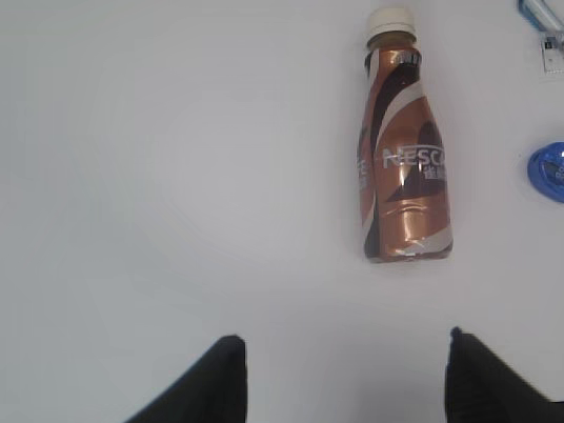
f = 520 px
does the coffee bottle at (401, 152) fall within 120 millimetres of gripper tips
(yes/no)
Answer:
no
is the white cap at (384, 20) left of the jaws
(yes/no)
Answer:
no
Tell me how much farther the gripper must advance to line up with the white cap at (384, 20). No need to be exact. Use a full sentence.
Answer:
Only counting the approach direction, the white cap at (384, 20) is forward of the fingertip plane by 26 centimetres.
